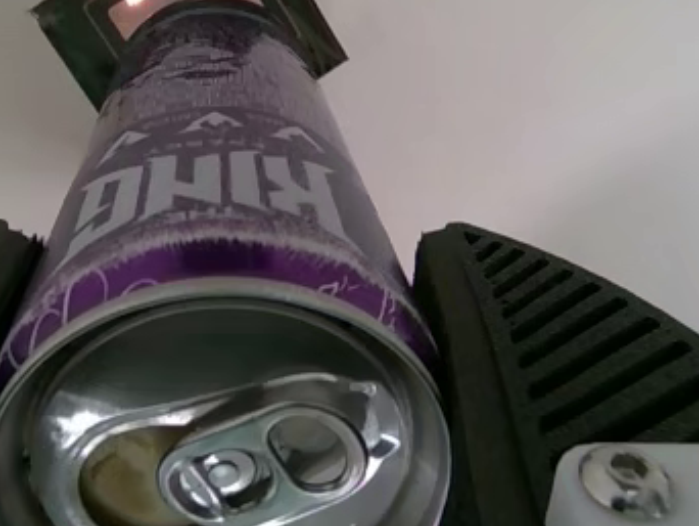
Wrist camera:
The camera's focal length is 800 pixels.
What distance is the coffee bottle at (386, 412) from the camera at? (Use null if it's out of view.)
null
The purple can at (213, 187) — depth? (Use null if it's out of view.)
~0.103 metres
